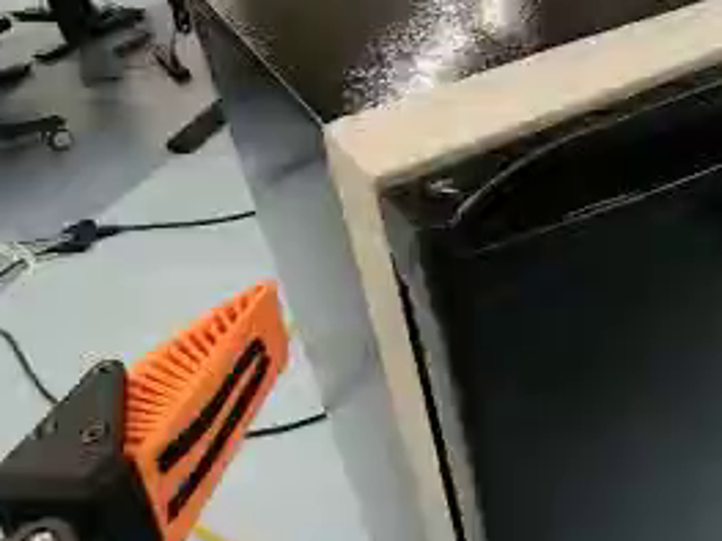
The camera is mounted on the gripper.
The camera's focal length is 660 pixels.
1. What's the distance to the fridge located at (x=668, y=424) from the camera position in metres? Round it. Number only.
0.3
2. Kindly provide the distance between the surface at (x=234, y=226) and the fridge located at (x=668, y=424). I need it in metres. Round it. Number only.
1.5
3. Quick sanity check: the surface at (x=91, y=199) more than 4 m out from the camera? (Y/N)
N
